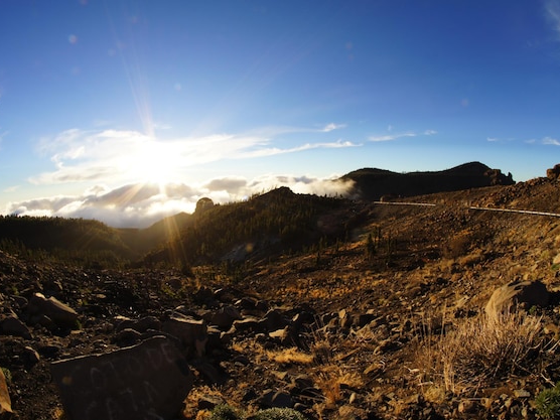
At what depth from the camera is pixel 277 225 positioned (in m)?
62.1

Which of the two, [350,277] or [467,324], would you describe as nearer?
[467,324]

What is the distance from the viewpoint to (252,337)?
1610 cm

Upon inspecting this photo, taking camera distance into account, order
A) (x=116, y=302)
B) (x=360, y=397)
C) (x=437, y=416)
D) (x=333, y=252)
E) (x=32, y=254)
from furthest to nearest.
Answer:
(x=333, y=252) → (x=32, y=254) → (x=116, y=302) → (x=360, y=397) → (x=437, y=416)

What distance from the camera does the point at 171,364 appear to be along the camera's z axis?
28.3 feet

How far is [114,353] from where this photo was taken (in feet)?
26.5

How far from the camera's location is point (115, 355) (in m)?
8.05

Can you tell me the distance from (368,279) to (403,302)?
8749mm

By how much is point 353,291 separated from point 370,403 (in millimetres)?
16366

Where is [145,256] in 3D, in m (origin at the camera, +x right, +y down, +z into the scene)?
(-26.93, 9.34, 74.63)

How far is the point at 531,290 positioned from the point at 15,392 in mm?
13736

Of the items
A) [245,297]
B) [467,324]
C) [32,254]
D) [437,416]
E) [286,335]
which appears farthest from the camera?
[32,254]

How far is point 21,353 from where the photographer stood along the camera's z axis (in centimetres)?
998

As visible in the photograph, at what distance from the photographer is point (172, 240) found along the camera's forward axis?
76.2 m

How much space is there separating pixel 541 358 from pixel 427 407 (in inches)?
108

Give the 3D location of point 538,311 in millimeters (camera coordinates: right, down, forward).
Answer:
(7215, 2849, 10225)

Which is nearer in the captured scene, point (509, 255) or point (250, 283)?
point (509, 255)

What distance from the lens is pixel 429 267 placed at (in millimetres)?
25316

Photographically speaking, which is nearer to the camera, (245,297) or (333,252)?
(245,297)

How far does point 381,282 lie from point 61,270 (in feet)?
66.7

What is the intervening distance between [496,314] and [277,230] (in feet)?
169

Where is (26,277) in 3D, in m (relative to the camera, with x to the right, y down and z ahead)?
(-12.07, 3.23, 17.85)

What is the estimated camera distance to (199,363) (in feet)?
40.7
